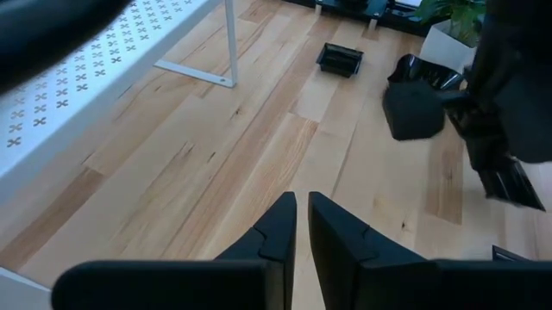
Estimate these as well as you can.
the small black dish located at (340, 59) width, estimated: 6 cm.
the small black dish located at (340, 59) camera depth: 42 cm.
